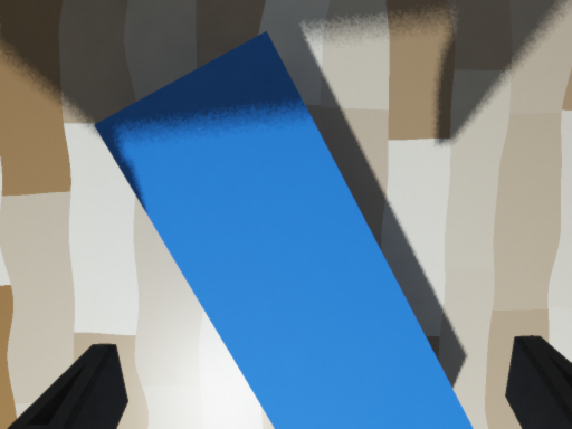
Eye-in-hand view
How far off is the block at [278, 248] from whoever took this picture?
Approximately 16.3 centimeters.

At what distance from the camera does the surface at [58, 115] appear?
The depth is 19.4 centimeters.

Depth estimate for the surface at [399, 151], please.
20.7 centimeters from the camera.

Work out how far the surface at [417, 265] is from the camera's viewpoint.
The surface at [417, 265] sits about 21.4 centimeters away.

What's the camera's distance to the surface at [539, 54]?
Roughly 20.7 centimeters.

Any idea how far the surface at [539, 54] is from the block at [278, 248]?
Looks like 14.0 centimeters.

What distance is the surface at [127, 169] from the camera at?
Around 15.5 centimeters.

